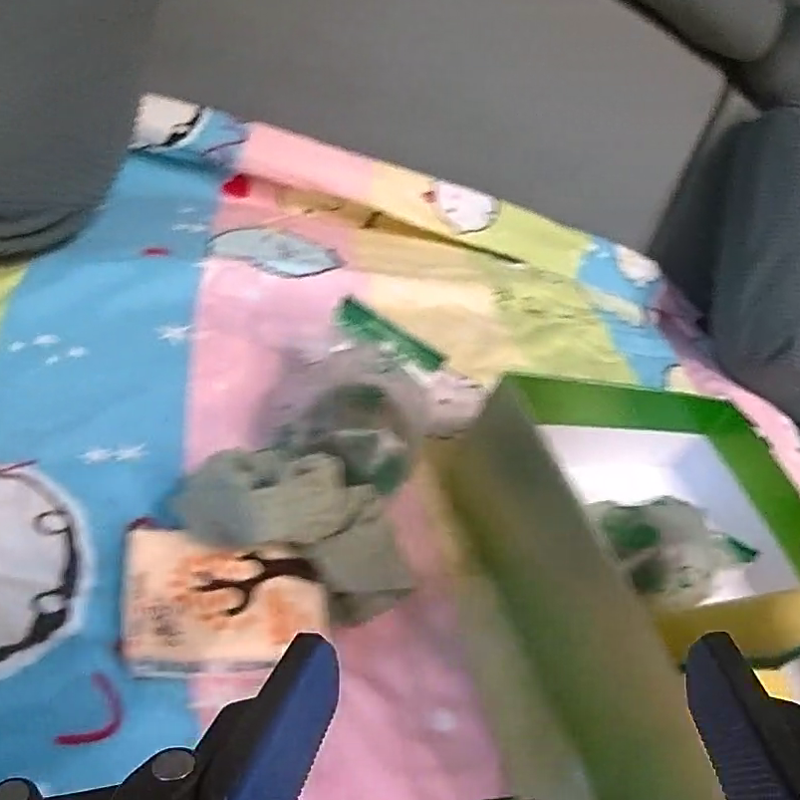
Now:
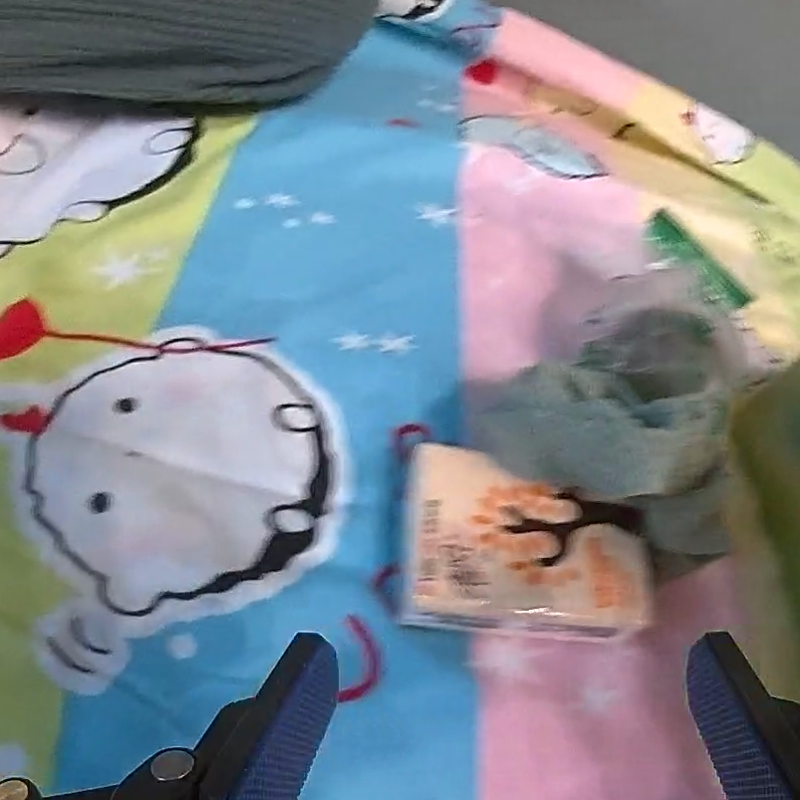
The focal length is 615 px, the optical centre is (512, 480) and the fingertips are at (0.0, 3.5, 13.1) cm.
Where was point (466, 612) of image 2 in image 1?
[169, 658]
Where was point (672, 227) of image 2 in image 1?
[361, 309]
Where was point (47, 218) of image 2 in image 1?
out of view
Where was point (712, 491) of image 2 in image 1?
[360, 534]
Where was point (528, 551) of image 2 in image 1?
[215, 604]
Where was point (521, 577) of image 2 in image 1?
[210, 626]
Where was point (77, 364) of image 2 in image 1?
out of view
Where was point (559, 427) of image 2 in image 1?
[203, 500]
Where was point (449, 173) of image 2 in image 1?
[189, 293]
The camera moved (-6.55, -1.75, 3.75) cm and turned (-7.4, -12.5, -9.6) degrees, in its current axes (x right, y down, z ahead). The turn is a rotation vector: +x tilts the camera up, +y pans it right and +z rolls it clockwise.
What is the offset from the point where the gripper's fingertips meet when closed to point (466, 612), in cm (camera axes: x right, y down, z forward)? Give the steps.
Match in image 1: (169, 658)
Lens distortion: too large to triangulate
Estimated depth ~ 16.1 cm
Right of the camera = (x - centre x) * depth / focal length = (466 - 512) * 16.1 / 615 = -1.2 cm
Down from the camera = (y - centre y) * depth / focal length = (612 - 480) * 16.1 / 615 = 3.5 cm
From the fingertips = (right, down, depth) - fingertips = (-1.2, 3.5, 16.1) - (0.0, 3.5, 13.1) = (-1.2, 0.0, 3.0) cm
Between the fingers? no
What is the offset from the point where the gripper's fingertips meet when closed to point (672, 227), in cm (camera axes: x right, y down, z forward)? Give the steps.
Match in image 1: (361, 309)
Lens distortion: too large to triangulate
Estimated depth ~ 25.1 cm
Right of the camera ~ 7.2 cm
Down from the camera ~ -11.3 cm
From the fingertips = (right, down, depth) - fingertips = (7.2, -11.3, 25.1) - (0.0, 3.5, 13.1) = (7.2, -14.8, 12.0) cm
Between the fingers? no
